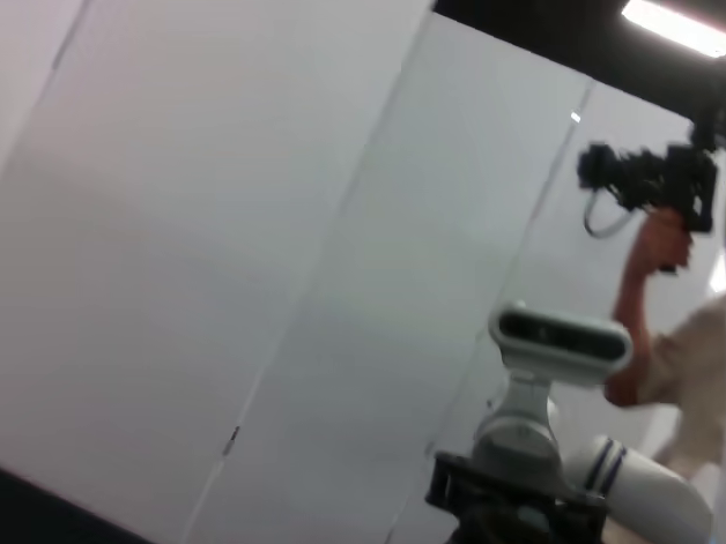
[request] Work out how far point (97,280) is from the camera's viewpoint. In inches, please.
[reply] 35.7 inches.
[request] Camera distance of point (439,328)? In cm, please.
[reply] 117.5 centimetres.
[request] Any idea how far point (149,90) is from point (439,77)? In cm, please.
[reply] 58.9 centimetres.
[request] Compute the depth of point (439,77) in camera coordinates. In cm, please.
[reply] 131.4 centimetres.
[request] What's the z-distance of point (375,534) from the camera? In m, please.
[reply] 1.084 metres.
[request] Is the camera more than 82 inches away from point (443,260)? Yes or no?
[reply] No.
